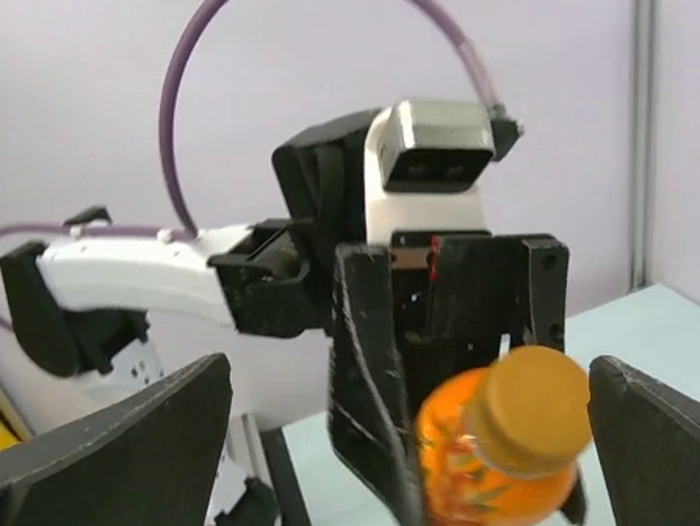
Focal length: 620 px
Seen from the camera, the spot at (x=33, y=246) lies at a depth of 504 mm.
The spot at (x=154, y=11) and the spot at (x=216, y=177) sit about 203 mm from each other.
Depth-wise, of the spot at (x=154, y=11) and the spot at (x=453, y=210), the nearer is the spot at (x=453, y=210).
The spot at (x=121, y=461) lies at a distance from the spot at (x=525, y=302) of about 217 mm.
In this image, the depth of the spot at (x=370, y=154) is roughly 283 mm.
The straight-line distance between the spot at (x=453, y=210) and the spot at (x=370, y=154) is 46 mm.
The z-distance from the camera to the spot at (x=525, y=302) is 278 mm.
